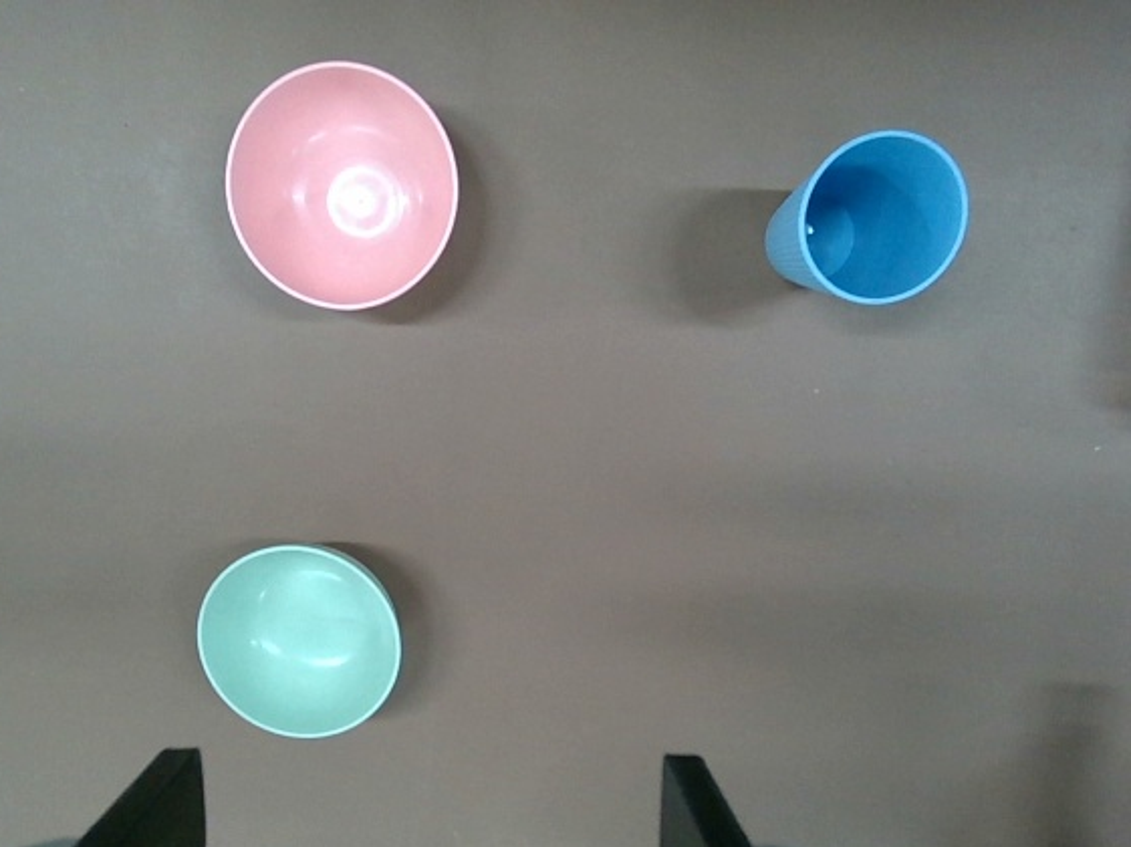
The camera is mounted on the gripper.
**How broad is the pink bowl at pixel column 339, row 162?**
13.4 centimetres

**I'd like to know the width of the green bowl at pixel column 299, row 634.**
13.4 centimetres

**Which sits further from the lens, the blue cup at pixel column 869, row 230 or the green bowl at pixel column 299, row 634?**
The green bowl

